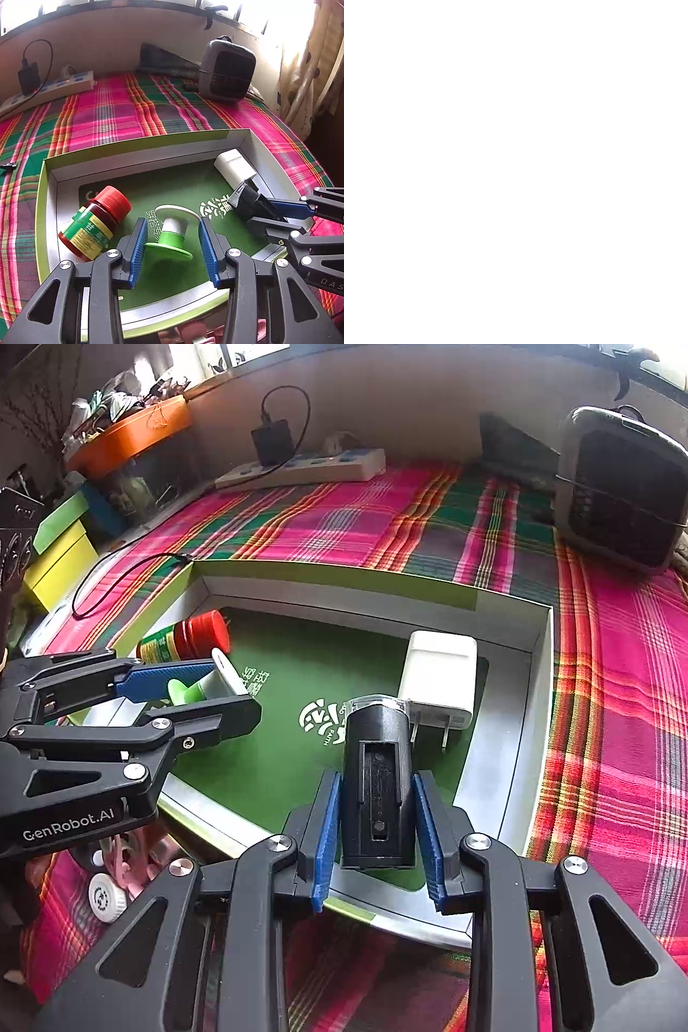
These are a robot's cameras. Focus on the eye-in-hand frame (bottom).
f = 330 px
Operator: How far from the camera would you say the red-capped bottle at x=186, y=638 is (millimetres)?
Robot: 171
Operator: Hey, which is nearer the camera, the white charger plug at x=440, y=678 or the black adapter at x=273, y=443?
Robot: white charger plug
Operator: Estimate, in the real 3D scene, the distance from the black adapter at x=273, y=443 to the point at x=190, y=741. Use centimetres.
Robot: 43.5
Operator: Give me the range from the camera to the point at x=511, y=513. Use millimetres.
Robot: 251
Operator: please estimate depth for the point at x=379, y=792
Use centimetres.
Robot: 10.7
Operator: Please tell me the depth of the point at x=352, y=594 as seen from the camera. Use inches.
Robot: 7.0
